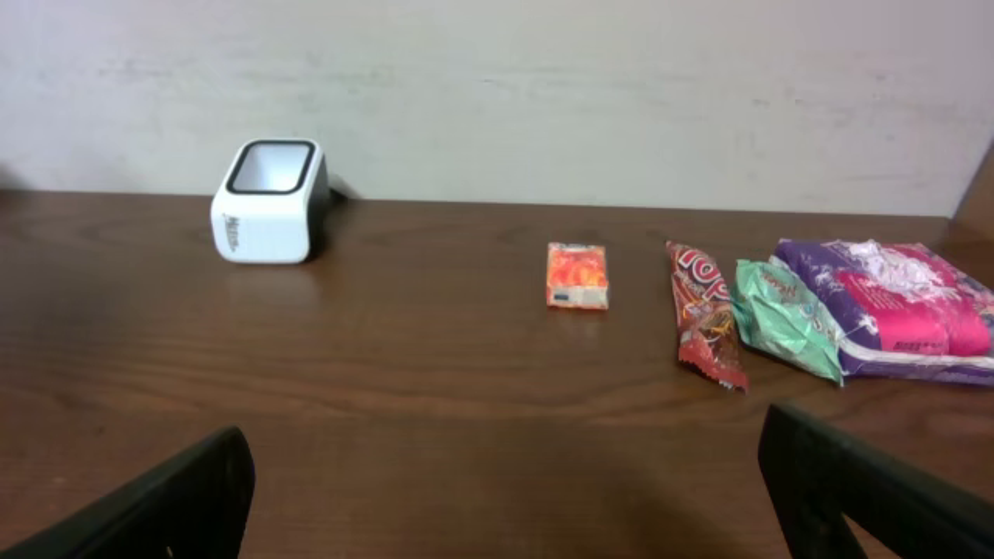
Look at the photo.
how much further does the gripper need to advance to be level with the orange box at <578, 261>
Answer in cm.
Close to 33.7 cm.
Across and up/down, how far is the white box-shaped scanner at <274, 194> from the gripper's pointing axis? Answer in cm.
It's 20.0 cm to the left and 4.9 cm down in the gripper's frame.
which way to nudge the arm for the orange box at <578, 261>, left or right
The answer is right.
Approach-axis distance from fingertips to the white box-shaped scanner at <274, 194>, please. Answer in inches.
Around 14.6 in forward.
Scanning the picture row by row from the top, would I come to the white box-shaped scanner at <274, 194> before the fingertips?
Yes.
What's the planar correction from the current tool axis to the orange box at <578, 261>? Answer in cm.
To line the gripper up with the orange box at <578, 261> in its own frame, it should move 7.3 cm to the right and 10.0 cm down.
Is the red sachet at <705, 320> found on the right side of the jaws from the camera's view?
Yes.
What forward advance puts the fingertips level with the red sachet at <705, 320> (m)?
Approx. 0.258 m.
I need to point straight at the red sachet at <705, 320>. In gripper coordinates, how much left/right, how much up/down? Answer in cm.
To line the gripper up with the red sachet at <705, 320> in its own frame, it should move 15.8 cm to the right and 11.4 cm down.
